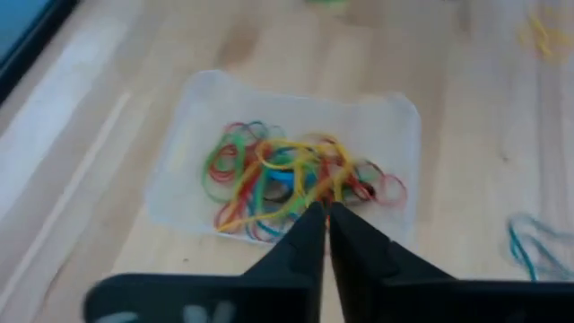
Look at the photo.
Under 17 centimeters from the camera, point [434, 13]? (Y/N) N
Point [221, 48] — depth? 37.2 centimeters
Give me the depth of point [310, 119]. 32.3 centimeters
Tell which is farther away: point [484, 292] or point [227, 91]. point [227, 91]
